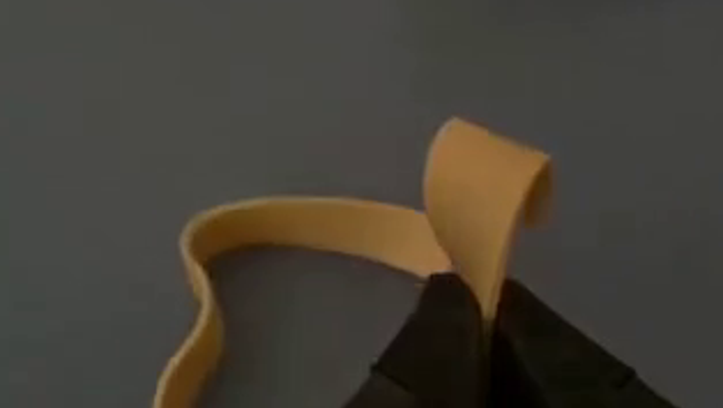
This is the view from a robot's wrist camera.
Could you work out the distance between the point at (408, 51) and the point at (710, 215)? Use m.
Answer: Close to 0.106 m.
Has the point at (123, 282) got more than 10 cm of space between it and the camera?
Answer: yes
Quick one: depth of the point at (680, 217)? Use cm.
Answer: Roughly 19.2 cm.
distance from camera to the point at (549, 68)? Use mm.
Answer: 231 mm, roughly.
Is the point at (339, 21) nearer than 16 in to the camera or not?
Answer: yes
